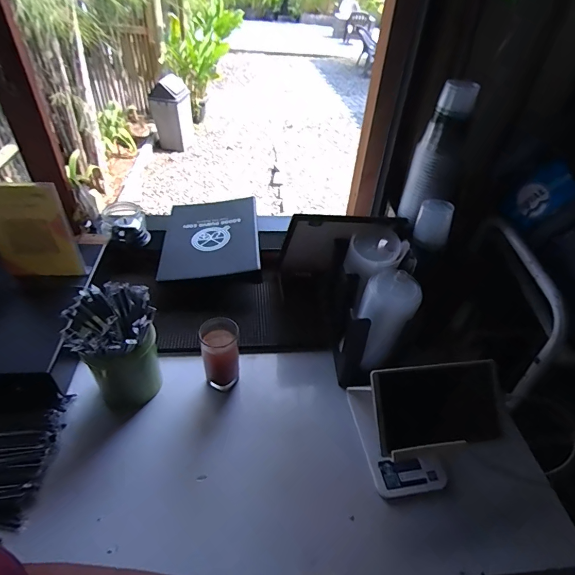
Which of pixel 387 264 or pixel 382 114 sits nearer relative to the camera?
pixel 387 264

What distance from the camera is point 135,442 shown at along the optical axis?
62.7 cm

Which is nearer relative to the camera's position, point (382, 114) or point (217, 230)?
point (382, 114)

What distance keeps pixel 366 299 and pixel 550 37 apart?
0.578 meters

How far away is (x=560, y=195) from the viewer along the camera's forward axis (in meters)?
0.652

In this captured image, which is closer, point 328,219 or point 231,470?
point 231,470

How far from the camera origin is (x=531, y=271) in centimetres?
65.7

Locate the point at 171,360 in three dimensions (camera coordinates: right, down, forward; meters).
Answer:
(-0.229, 0.145, 0.756)

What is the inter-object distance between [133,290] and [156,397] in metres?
0.206

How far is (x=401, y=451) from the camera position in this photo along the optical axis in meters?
0.553

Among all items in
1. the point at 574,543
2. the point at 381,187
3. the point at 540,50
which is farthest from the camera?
the point at 381,187

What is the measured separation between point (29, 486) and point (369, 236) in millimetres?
674

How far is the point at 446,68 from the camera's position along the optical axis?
704mm

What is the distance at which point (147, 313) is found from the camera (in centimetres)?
61.2

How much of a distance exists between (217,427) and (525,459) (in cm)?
50.5

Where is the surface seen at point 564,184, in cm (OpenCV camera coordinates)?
(46.9, -17.5, 64.7)

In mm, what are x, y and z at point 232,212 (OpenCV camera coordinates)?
(-147, -203, 1028)

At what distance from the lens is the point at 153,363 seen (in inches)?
29.03

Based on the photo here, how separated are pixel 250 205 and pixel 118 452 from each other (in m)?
0.659

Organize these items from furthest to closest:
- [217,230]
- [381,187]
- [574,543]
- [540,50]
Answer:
[217,230] > [381,187] > [540,50] > [574,543]

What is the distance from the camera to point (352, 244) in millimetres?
720

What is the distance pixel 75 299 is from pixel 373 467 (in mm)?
558

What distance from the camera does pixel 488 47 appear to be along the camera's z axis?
0.627 meters
